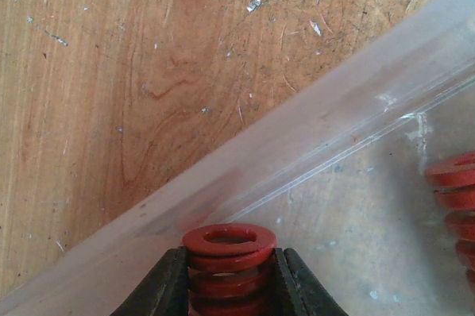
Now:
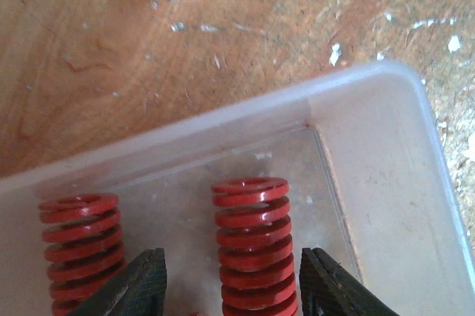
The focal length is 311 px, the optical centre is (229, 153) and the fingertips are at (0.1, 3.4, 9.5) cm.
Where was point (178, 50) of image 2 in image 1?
[262, 32]
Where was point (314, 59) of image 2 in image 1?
out of view
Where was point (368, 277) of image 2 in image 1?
out of view
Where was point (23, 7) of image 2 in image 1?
[98, 51]
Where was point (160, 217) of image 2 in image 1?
[292, 246]
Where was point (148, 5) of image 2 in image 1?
out of view
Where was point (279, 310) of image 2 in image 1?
out of view
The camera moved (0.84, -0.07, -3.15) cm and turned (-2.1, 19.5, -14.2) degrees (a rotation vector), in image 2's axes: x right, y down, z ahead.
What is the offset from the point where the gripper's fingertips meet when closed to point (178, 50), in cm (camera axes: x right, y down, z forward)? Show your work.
Match in image 1: (262, 32)
Lens distortion: small
Without the rotation = (262, 32) rotated by (2.1, -19.5, 14.2) degrees = (187, 17)
Disparity in y = 17 - 50 = -33 px
Pixels from centre = 17 - 153 = -136 px
Depth = (focal length · move down - pixels from centre · move ahead) / disparity = (311 · (-0.07) - (-136) · (-3.15)) / (-33) = (-21.77 - 428.4) / (-33) = -450.17 / (-33) = 13.6 cm
Right of the camera = (x - centre x) · depth / focal length = (178 - 229) · 13.6 / 311 = -2.2 cm
Down from the camera = (y - centre y) · depth / focal length = (50 - 153) · 13.6 / 311 = -4.5 cm
From the fingertips = (right, down, depth) - fingertips = (-2.2, -4.5, 13.6) - (0.1, 3.4, 9.5) = (-2.3, -7.9, 4.1) cm
Between the fingers? no
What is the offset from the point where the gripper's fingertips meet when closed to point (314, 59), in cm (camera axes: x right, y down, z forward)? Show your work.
Match in image 1: out of view, so can't triangulate
Estimated depth ≈ 13.4 cm
Right of the camera = (x - centre x) · depth / focal length = (314 - 229) · 13.4 / 311 = 3.7 cm
Down from the camera = (y - centre y) · depth / focal length = (59 - 153) · 13.4 / 311 = -4.1 cm
From the fingertips = (right, down, depth) - fingertips = (3.7, -4.1, 13.4) - (0.1, 3.4, 9.5) = (3.6, -7.5, 3.9) cm
Between the fingers? no
